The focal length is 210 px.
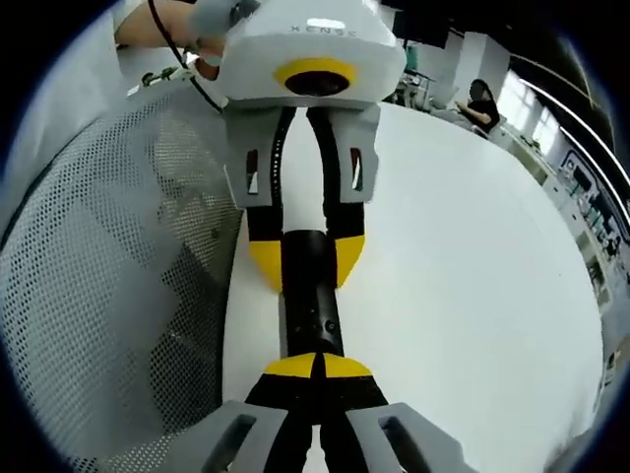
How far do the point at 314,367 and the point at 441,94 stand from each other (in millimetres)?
2515

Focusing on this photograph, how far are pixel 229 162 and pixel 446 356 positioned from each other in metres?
0.237

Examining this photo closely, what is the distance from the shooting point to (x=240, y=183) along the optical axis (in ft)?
0.415

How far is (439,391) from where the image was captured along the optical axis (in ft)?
0.420

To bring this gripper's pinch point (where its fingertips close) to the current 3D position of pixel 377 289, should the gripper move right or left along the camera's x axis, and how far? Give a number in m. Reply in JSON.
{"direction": "right", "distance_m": 0.044}

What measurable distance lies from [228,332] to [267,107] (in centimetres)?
16.5

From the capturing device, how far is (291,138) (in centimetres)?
32.1

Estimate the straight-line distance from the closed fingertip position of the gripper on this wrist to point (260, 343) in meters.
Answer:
0.061

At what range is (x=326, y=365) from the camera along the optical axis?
9.3cm

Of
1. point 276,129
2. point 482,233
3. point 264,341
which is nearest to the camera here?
point 276,129

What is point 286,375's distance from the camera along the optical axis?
8.2cm

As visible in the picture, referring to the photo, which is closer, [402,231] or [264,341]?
[264,341]

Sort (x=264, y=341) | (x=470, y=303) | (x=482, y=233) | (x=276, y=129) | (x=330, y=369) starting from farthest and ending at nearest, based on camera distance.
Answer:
(x=482, y=233) → (x=470, y=303) → (x=264, y=341) → (x=276, y=129) → (x=330, y=369)

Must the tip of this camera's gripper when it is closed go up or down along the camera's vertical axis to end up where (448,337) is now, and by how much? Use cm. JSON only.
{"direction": "down", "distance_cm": 2.8}

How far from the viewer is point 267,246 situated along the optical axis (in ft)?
0.496

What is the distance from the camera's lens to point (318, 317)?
15.4 cm

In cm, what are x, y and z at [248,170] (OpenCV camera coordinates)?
(-4.4, -5.2, 12.3)

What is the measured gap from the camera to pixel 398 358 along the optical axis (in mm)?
147

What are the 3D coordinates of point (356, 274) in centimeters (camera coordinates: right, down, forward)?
(3.7, 2.2, 18.8)

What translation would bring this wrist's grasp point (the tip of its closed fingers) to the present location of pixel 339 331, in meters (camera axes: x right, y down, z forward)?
(0.007, 0.008, 0.026)

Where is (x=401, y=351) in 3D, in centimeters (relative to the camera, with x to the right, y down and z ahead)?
(7.2, 8.5, 15.0)

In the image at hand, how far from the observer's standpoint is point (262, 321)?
0.516 ft

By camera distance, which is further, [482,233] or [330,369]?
[482,233]

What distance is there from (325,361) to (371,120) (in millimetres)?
145

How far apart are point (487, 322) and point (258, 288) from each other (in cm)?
24.8

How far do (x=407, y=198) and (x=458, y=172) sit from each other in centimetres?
19.8

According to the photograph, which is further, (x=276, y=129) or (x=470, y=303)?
(x=470, y=303)
